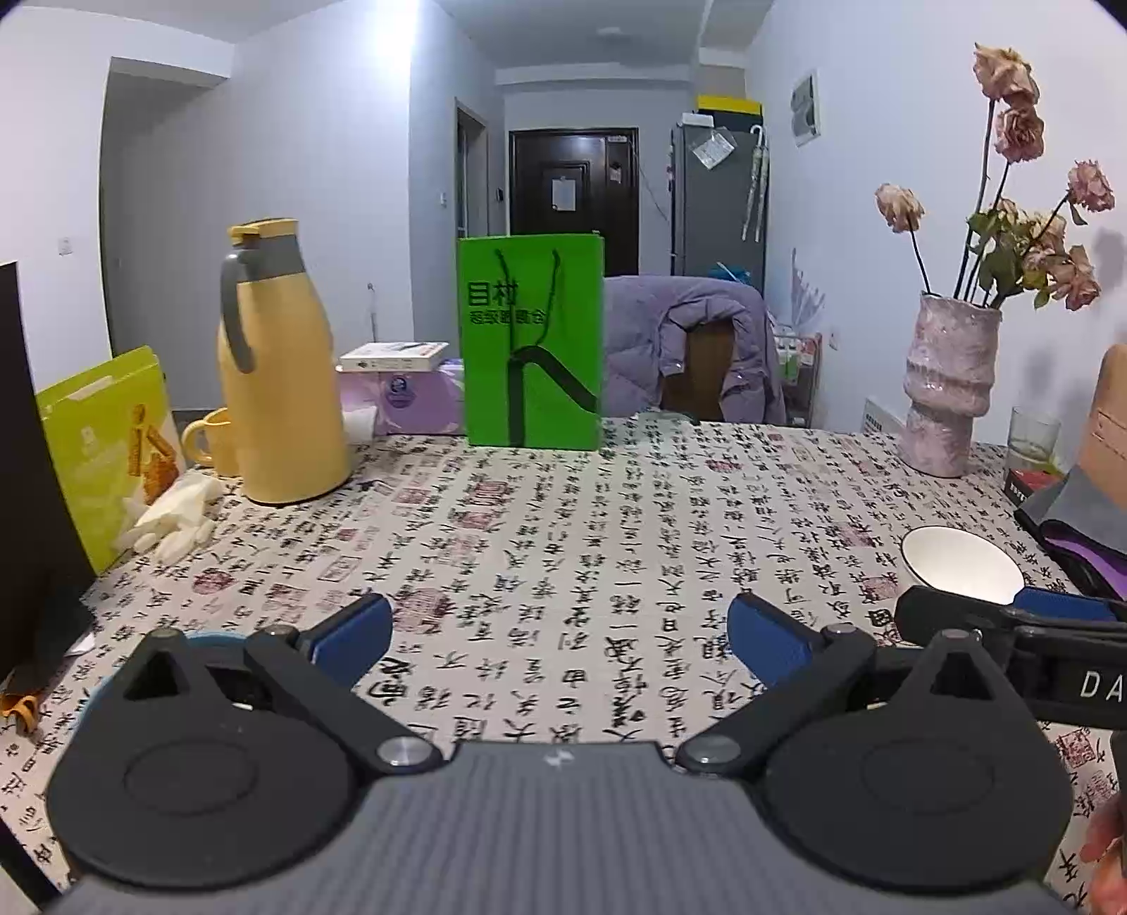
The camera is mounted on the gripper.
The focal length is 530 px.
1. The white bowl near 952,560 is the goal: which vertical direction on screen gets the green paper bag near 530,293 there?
Down
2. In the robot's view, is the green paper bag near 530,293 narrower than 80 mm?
No
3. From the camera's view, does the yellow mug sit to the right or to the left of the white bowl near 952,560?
Left
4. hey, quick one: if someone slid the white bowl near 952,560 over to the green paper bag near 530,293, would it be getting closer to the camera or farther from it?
Farther
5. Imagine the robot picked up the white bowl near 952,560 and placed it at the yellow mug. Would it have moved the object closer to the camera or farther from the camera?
Farther
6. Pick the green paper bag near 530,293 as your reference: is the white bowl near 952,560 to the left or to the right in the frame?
Right
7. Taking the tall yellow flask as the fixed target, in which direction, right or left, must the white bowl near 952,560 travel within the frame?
Left
